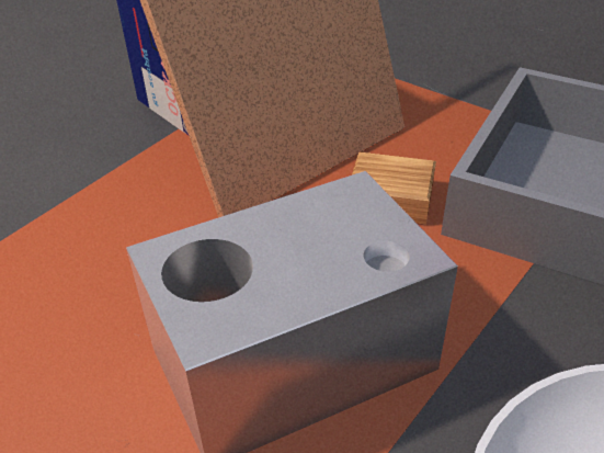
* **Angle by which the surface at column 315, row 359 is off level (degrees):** 90
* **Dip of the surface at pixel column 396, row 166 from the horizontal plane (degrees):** 0
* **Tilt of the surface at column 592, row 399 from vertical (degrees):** 40
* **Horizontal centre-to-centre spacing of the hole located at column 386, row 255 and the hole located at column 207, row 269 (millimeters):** 68
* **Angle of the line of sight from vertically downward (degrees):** 50
